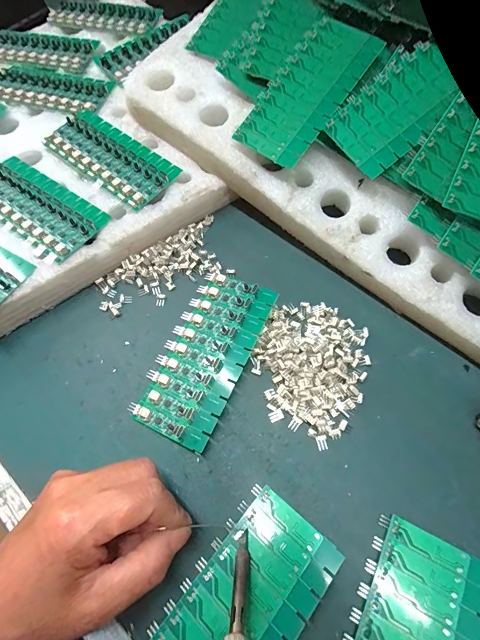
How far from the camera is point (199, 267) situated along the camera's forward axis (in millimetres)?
328

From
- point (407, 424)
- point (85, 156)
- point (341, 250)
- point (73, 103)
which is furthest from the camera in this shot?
point (73, 103)

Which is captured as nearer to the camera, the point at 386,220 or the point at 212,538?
the point at 212,538

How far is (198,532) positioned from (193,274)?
206 millimetres

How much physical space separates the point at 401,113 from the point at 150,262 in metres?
0.25

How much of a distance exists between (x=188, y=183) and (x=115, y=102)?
0.15 meters

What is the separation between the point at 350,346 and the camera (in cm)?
29.2

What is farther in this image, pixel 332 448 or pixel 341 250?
pixel 341 250

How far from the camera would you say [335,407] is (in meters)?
0.27

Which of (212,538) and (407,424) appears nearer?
(212,538)

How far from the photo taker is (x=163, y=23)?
0.45 meters

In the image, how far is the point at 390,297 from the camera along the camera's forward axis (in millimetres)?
297

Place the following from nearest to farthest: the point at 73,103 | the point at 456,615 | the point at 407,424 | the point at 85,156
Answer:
the point at 456,615, the point at 407,424, the point at 85,156, the point at 73,103

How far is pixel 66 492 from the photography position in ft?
0.62

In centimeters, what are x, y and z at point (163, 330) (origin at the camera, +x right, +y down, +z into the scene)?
(-6.5, 0.9, 30.3)

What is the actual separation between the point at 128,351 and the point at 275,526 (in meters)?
0.17

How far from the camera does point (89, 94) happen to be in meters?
0.39

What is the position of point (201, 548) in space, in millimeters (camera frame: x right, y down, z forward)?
(-25, 150, 234)

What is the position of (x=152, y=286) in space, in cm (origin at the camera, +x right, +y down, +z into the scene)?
(-8.0, -3.1, 32.3)

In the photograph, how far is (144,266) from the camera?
0.33 meters

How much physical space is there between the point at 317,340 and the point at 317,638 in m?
0.19

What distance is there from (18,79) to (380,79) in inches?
15.47

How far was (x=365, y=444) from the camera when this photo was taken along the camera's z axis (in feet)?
0.86
